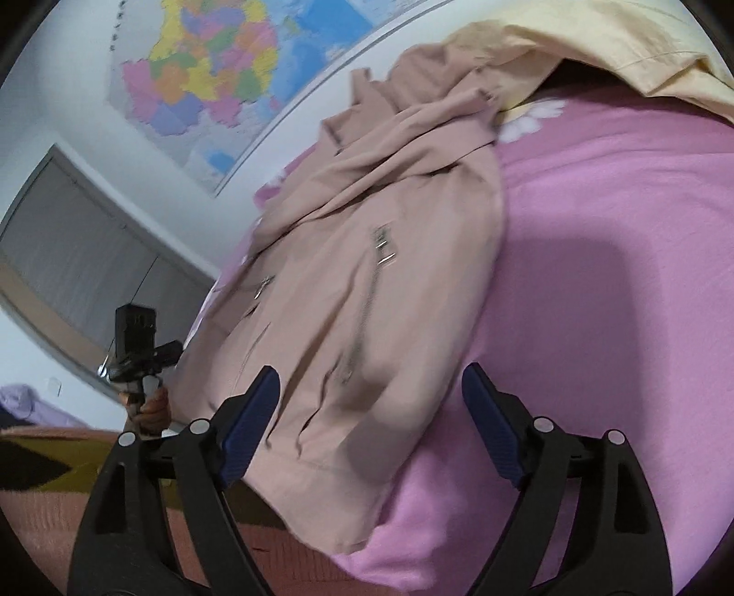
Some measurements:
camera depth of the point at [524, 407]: 7.6 centimetres
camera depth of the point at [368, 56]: 33.7 centimetres
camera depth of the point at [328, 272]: 22.7 centimetres
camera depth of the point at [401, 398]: 11.6 centimetres
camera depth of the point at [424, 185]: 22.0 centimetres
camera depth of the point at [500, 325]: 12.3 centimetres
